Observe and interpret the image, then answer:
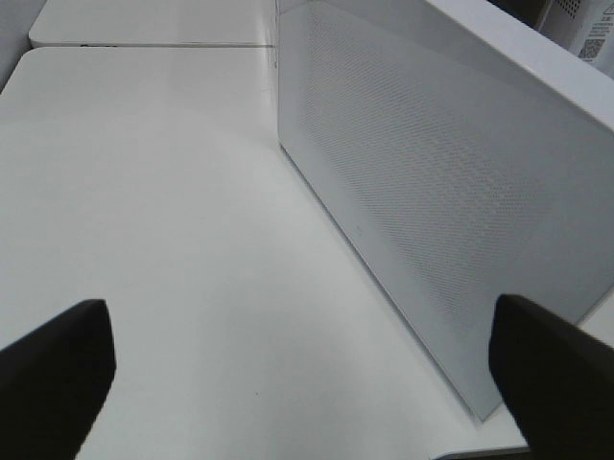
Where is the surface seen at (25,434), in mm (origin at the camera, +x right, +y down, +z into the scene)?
(-50, 40, 85)

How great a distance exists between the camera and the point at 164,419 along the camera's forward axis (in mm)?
343

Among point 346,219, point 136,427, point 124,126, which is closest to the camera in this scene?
point 136,427

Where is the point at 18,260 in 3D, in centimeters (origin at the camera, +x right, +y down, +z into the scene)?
(-25.9, 4.6, 43.2)

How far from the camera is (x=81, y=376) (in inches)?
4.09

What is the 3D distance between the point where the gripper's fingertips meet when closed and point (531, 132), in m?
0.159

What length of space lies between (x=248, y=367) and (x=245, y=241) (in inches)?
4.83

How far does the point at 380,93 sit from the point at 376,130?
2.9 centimetres

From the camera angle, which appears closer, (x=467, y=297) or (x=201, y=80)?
(x=467, y=297)

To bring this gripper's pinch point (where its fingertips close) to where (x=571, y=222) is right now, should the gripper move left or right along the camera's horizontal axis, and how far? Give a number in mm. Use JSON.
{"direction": "right", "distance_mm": 121}

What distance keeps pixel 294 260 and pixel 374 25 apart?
8.64 inches

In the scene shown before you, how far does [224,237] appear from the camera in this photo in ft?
1.489

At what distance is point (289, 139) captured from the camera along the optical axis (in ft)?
1.667

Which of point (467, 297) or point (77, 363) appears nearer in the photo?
point (77, 363)

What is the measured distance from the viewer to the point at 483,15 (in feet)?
0.799

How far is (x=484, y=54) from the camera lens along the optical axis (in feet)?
0.755

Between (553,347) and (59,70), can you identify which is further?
(59,70)

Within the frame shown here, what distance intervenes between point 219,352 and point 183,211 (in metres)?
0.157

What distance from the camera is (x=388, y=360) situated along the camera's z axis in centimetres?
37.6

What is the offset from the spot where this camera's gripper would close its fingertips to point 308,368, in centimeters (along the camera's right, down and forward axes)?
(0.3, 9.3, 25.0)

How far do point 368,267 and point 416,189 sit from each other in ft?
0.446

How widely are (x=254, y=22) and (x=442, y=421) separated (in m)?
0.606

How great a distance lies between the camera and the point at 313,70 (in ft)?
1.320

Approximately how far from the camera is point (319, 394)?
357 millimetres

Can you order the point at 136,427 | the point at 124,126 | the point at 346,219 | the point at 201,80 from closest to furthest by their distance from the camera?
the point at 136,427
the point at 346,219
the point at 124,126
the point at 201,80

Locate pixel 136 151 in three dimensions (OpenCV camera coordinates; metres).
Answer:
(-0.188, -0.064, 0.530)

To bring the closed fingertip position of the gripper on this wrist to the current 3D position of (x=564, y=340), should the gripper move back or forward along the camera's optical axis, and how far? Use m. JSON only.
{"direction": "back", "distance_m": 0.027}
